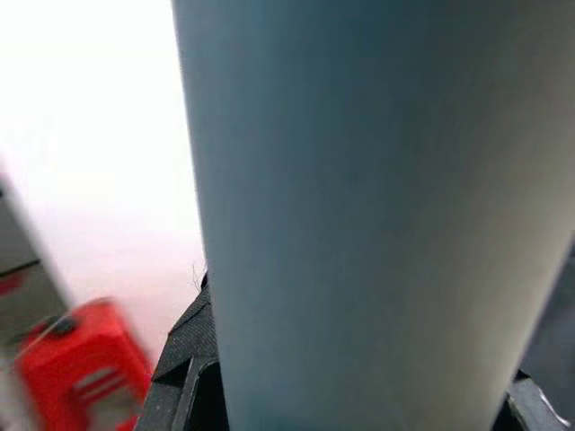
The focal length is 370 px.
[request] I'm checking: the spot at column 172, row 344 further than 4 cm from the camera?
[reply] yes
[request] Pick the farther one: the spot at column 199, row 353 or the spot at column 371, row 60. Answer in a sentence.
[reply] I'd go with the spot at column 199, row 353.
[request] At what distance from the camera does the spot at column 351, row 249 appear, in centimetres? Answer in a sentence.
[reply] The camera is 4.5 cm from the spot at column 351, row 249.
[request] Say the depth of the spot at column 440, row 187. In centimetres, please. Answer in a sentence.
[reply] It's 4.1 cm away.
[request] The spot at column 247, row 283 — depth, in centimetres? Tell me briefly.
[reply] 5.3 cm, roughly.
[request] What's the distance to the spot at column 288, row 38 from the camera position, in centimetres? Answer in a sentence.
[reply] That's 3.9 cm.
